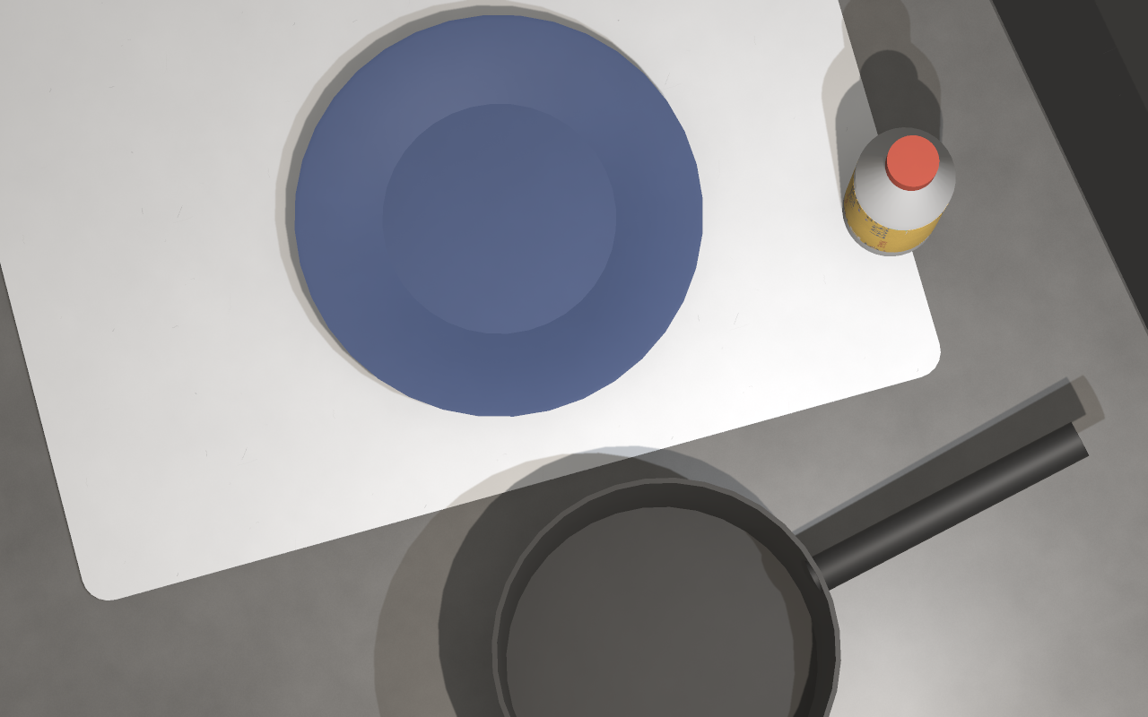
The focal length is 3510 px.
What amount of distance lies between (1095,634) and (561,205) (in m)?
0.416

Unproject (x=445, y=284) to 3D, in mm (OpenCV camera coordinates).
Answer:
(-79, -45, 2149)

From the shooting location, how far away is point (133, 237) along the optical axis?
2158mm

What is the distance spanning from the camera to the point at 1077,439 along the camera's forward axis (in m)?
1.995

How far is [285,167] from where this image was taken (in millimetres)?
2164

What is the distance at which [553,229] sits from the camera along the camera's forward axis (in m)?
2.154

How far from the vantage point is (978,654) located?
6.964 feet

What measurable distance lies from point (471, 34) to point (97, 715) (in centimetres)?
47.3

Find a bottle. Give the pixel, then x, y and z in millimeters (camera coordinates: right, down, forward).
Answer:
(898,191), at (187, -97, 2027)

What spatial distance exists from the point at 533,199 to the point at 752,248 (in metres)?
0.138

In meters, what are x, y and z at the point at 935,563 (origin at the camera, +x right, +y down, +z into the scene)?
(0.220, 0.124, 2.130)

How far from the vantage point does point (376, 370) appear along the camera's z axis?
6.981ft

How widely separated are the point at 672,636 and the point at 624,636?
2.9cm

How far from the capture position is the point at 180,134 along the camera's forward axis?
2.167 metres

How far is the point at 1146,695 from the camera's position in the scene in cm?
211.9
